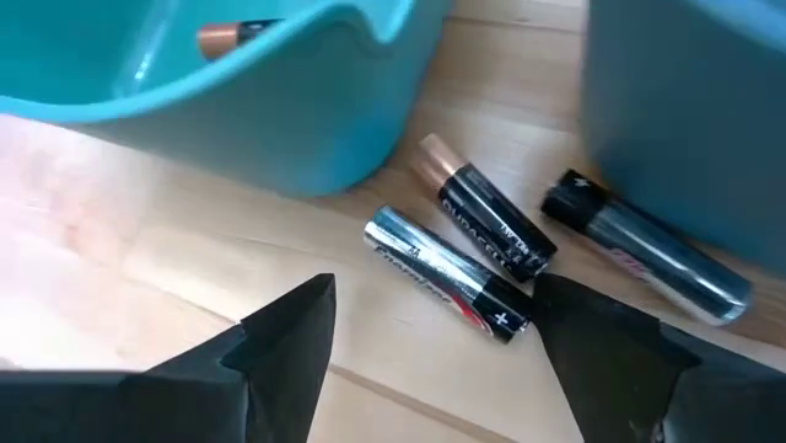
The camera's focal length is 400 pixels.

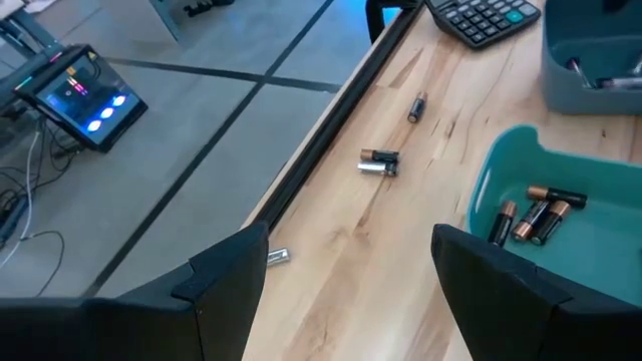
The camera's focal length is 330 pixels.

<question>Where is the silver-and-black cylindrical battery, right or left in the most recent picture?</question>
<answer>Right</answer>
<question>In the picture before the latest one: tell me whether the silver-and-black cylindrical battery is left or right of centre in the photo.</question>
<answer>Right</answer>
